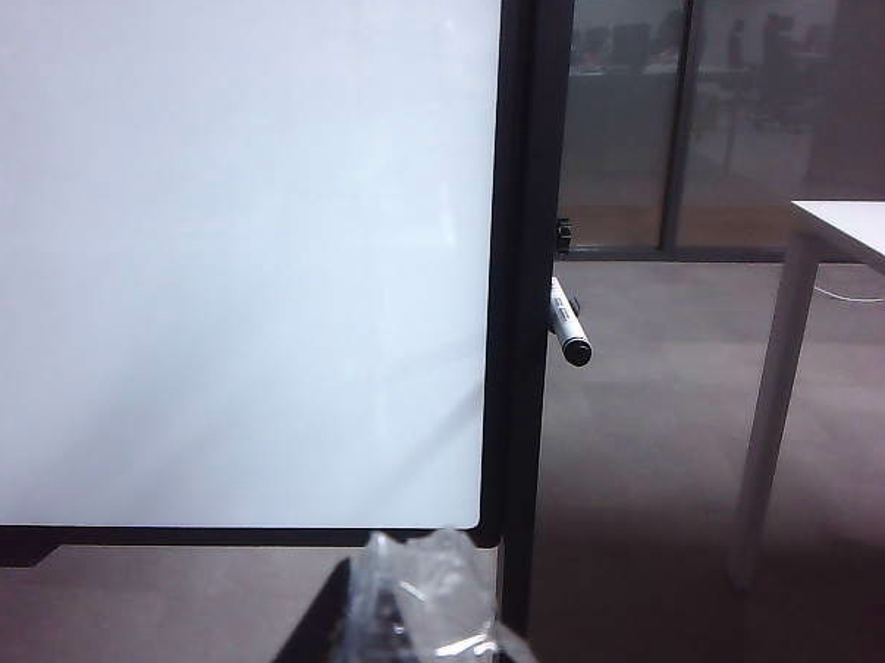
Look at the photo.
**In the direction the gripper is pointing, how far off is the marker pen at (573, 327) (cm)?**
26.8

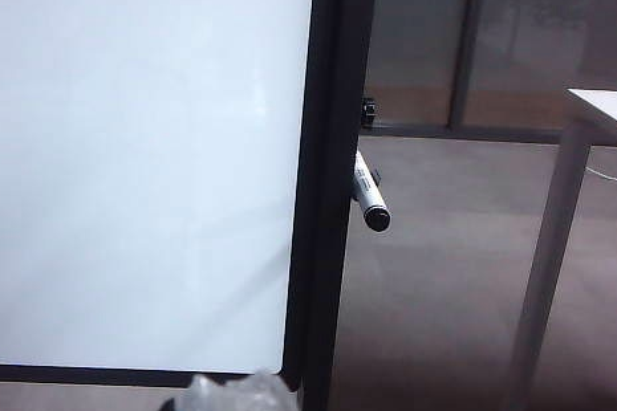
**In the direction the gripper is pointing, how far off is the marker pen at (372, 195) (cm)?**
26.8

